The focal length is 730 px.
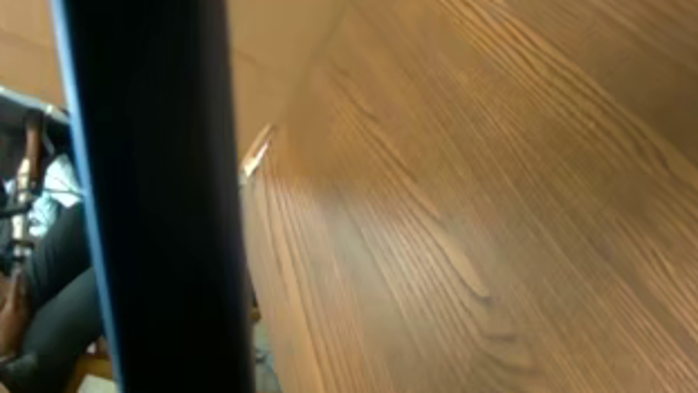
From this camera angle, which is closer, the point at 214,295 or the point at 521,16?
the point at 214,295

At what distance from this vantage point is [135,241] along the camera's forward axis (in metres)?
0.062

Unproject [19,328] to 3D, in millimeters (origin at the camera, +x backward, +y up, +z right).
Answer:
(-1804, -334, -832)

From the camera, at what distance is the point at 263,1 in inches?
33.55

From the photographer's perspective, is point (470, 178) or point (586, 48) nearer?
point (586, 48)

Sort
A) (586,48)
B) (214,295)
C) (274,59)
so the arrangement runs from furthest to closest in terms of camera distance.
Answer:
1. (274,59)
2. (586,48)
3. (214,295)

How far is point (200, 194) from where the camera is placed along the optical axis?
0.204 feet

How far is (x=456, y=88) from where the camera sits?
2.115 ft

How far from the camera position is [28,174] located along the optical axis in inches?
127.06

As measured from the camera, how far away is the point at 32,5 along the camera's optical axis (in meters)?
0.762

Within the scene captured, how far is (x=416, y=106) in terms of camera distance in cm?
68.9

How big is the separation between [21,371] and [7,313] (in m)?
0.169

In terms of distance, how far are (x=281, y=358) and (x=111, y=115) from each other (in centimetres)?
73.1

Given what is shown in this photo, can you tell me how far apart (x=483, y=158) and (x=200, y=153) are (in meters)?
0.538

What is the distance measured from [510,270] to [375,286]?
16.5cm

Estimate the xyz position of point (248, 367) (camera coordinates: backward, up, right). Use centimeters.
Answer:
(-6.9, -1.6, -1.0)

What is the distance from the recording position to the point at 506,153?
0.566 meters

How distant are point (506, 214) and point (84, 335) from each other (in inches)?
58.94

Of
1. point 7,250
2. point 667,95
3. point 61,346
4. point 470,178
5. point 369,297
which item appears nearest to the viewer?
point 667,95

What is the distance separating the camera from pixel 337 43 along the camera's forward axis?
34.29 inches

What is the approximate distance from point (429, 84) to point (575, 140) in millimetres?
201

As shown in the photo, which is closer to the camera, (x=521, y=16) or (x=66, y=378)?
(x=521, y=16)

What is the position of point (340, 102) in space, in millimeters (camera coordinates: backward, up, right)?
(-822, 107, -11)
